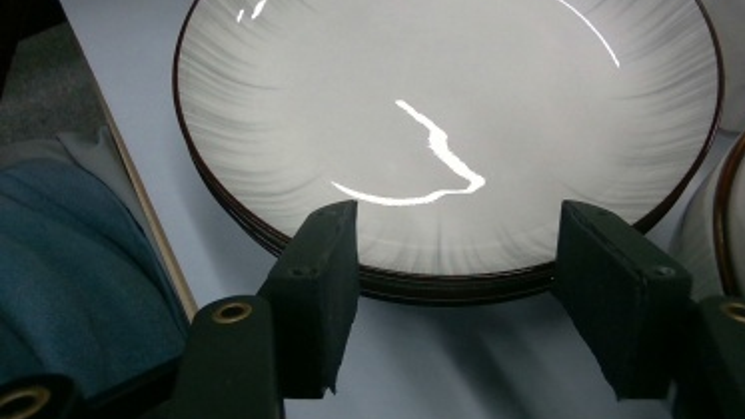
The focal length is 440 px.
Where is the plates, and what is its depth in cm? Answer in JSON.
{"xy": [450, 88], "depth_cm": 18.5}
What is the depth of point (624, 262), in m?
0.068
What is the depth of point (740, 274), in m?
0.087
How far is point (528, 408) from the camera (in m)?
0.133
